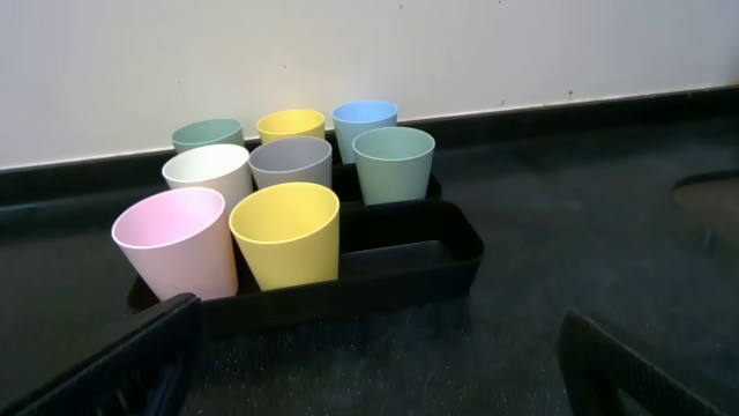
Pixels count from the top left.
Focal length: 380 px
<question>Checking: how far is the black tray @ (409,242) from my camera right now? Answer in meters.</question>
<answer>Roughly 0.351 meters.</answer>
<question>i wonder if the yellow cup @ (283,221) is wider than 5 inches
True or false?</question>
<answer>False.</answer>
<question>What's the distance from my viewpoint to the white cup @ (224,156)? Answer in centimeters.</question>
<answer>Close to 35.5 centimeters.</answer>
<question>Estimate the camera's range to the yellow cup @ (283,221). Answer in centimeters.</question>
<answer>Roughly 28.7 centimeters.</answer>
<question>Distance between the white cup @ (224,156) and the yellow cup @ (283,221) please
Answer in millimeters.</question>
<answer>I get 115 millimeters.</answer>
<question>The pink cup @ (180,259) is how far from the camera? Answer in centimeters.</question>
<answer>24.0 centimeters.</answer>
